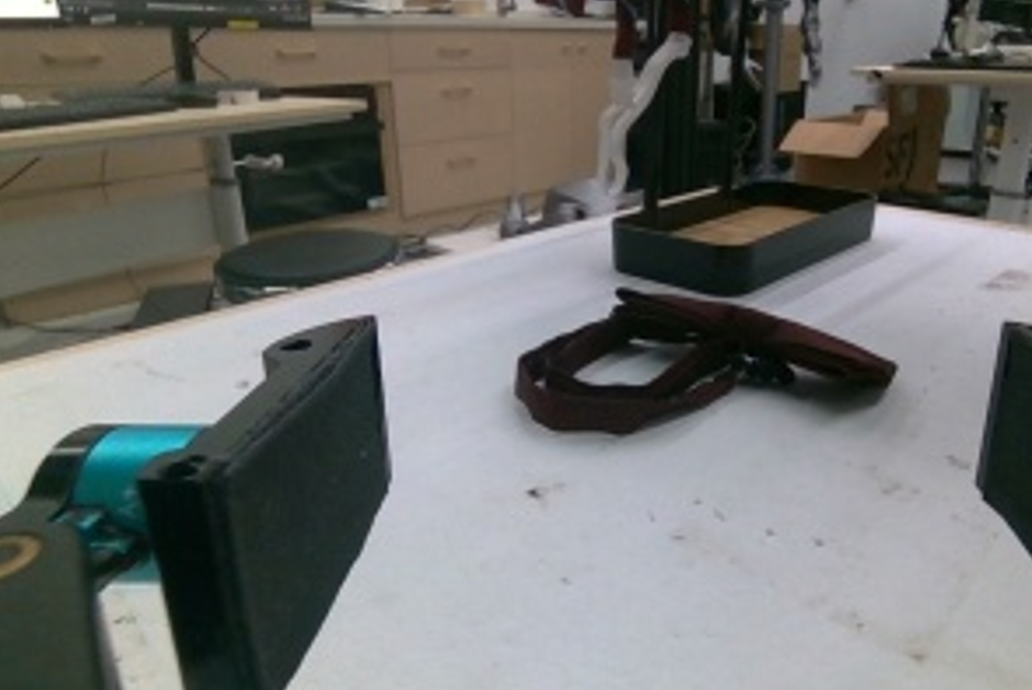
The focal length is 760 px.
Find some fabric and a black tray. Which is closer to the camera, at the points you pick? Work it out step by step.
Fabric: pixel (750, 345), depth ≈ 32.1 cm
Black tray: pixel (715, 267), depth ≈ 42.8 cm
Depths: 32.1 < 42.8
Closer: fabric
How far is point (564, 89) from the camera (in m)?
3.428
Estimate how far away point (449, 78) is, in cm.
299.5
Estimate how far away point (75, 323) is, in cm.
216.0
